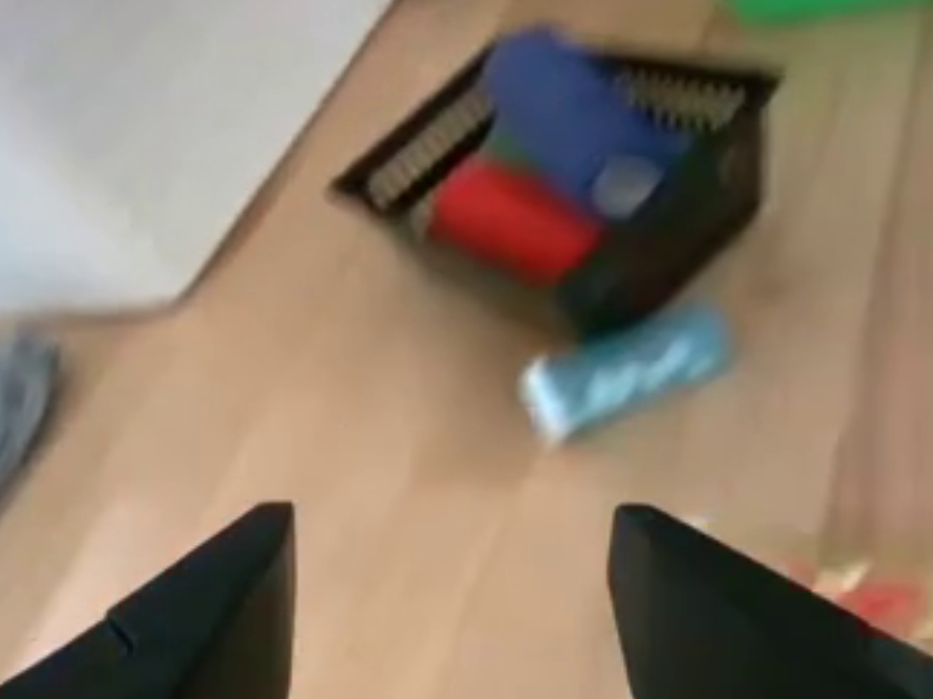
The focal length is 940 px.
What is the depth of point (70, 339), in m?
0.542
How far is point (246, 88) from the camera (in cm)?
54.4
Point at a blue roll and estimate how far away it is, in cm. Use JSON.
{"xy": [584, 111], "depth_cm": 33.2}
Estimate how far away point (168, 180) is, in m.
0.501
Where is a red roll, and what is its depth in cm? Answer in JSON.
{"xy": [509, 218], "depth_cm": 34.4}
